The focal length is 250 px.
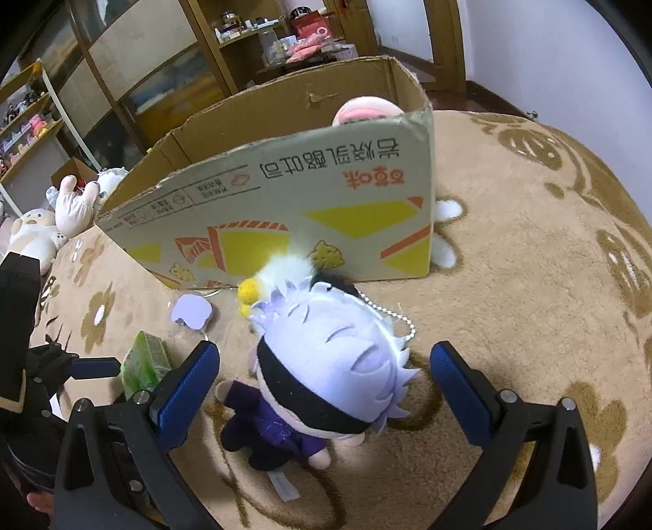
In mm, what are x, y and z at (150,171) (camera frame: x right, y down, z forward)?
(-177, -101, 196)

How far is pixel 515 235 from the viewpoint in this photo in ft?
0.482

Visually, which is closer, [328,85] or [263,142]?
[263,142]

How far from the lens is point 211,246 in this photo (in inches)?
5.91

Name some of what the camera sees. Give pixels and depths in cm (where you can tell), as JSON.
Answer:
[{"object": "metal bead chain", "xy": [411, 327]}, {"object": "doll", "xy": [326, 379], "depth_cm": 9.1}, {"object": "box", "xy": [294, 195], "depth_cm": 11.0}]

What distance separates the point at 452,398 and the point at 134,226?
208 mm

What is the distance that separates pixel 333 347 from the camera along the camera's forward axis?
3.68 inches

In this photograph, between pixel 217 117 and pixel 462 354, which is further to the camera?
pixel 217 117

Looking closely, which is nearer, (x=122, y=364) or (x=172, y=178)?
(x=172, y=178)

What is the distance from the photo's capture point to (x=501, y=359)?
112 millimetres

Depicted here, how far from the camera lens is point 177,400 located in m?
0.067

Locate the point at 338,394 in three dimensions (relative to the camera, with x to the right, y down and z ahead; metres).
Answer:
(0.005, 0.048, 0.090)

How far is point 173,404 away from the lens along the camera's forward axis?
64mm

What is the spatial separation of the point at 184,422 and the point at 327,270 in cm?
11.9

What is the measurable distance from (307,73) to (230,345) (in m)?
0.230

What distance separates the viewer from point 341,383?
3.53 inches

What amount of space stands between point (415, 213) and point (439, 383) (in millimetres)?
79

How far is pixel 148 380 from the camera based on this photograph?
134mm
